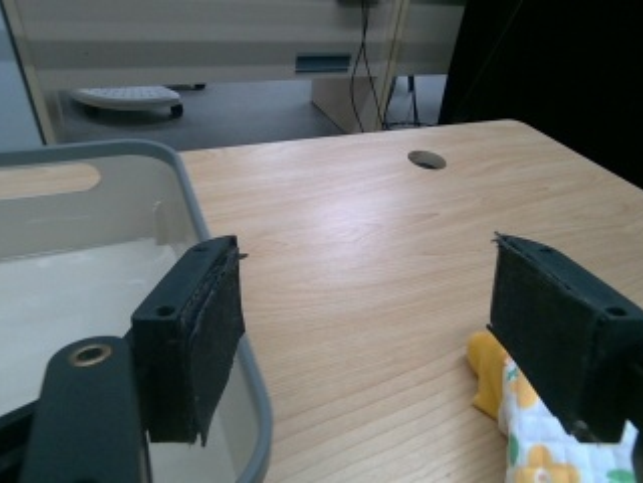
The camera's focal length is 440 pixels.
Input: So how far away from us is the surface at (374, 264) in this picture?
Output: 14.9 inches
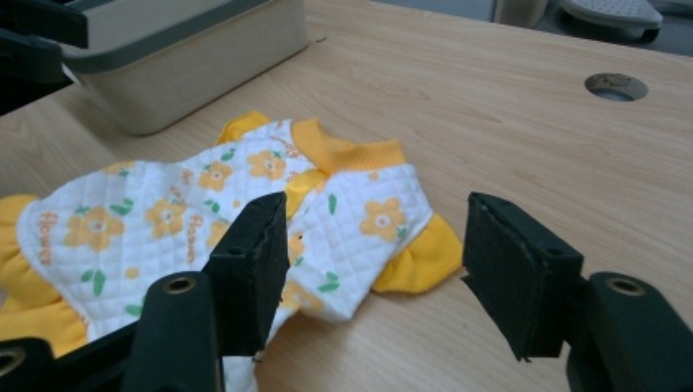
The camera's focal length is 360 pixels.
Input: So how far away from us is the surface at (450, 337) in this picture?
Output: 7.5 inches
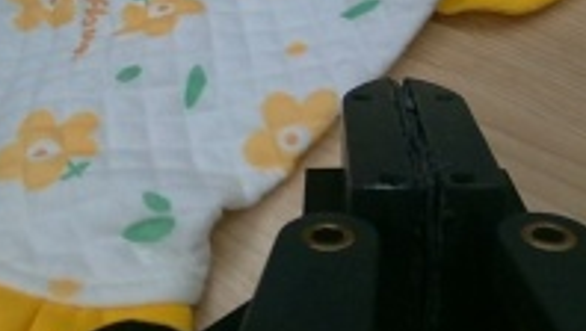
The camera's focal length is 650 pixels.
Input: So how far away from us is the surface at (99, 273) in this picture?
Output: 6.6 inches
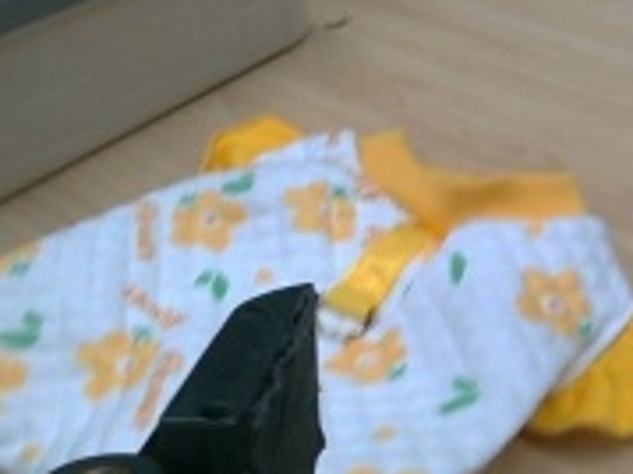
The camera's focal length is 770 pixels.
Input: So how far away from us is the surface at (72, 270) in this picture?
Output: 11.6 inches
